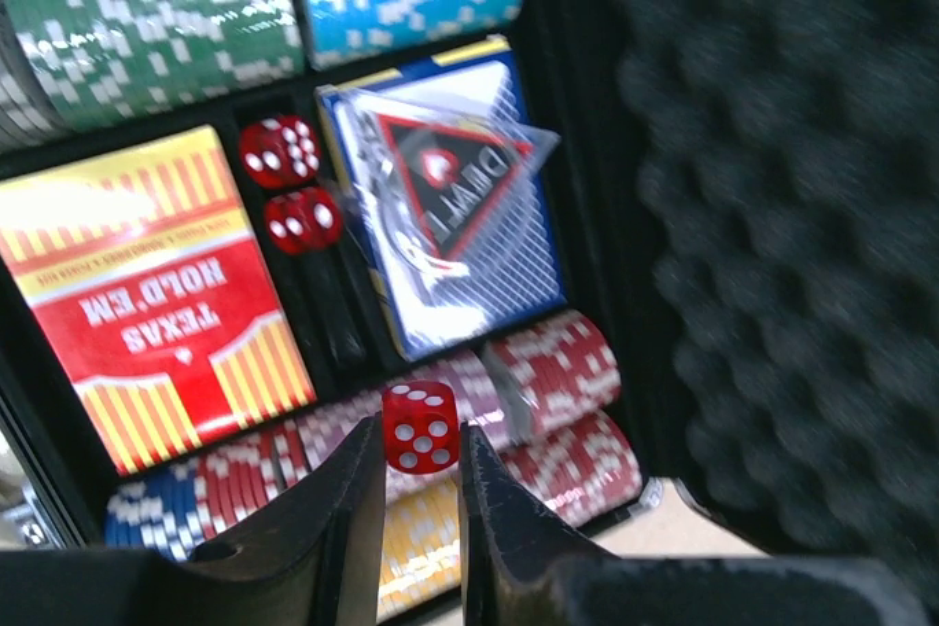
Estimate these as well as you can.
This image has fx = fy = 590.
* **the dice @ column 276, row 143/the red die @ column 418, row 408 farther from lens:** the dice
